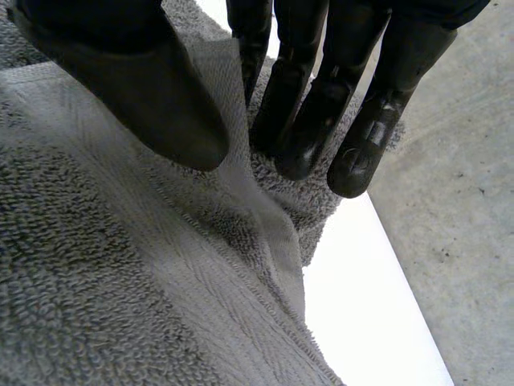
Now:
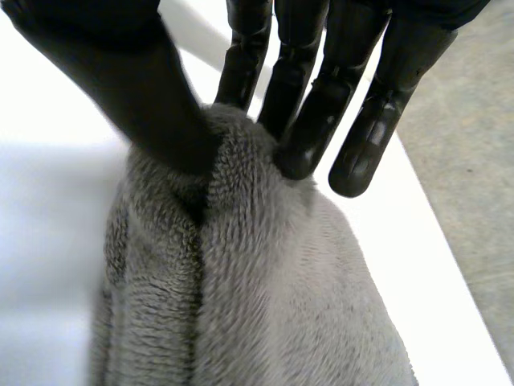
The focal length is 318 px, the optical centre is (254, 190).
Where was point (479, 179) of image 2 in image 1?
[448, 155]
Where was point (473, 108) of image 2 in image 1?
[447, 80]
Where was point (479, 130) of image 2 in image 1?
[452, 103]
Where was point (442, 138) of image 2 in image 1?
[413, 111]
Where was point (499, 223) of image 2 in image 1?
[464, 202]
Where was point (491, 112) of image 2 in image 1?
[465, 84]
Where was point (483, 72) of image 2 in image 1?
[461, 41]
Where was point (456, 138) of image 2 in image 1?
[428, 111]
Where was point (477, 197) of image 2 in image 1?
[445, 174]
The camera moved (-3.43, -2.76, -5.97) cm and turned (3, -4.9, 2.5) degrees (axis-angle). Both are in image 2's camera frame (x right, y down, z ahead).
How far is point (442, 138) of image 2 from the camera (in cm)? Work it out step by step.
Same point in image 1: (413, 111)
Lens distortion: small
With the camera's turn undone = (413, 111) rotated by (-3, 4.9, -2.5) degrees = (443, 117)
Disparity in y = 117 − 138 = -21 px
Pixels from centre = 117 − 190 = -73 px
Depth = (focal length × move down − pixels from centre × move ahead) / disparity = (318 × (-2.76) − (-73) × (-5.97)) / (-21) = (-877.68 − 435.81) / (-21) = -1313.49 / (-21) = 62.5 cm
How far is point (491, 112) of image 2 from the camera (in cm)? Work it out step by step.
Same point in image 1: (465, 84)
Lens distortion: small
With the camera's turn undone = (465, 84) rotated by (-3, 4.9, -2.5) degrees = (498, 86)
Disparity in y = 86 − 112 = -26 px
Pixels from centre = 86 − 190 = -104 px
Depth = (focal length × move down − pixels from centre × move ahead) / disparity = (318 × (-2.76) − (-104) × (-5.97)) / (-26) = (-877.68 − 620.88) / (-26) = -1498.56 / (-26) = 57.6 cm
